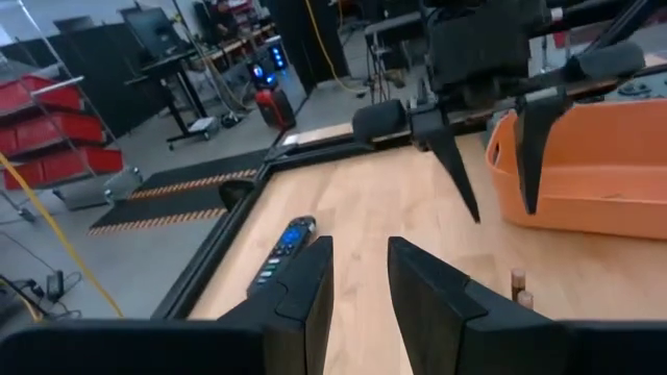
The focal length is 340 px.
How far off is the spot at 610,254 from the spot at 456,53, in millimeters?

241 mm.

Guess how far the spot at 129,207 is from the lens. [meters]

2.963 m.

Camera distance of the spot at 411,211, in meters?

0.436 m.

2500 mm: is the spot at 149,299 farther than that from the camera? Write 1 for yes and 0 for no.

0

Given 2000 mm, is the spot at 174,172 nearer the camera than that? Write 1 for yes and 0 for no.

0

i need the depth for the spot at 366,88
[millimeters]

3672 mm.

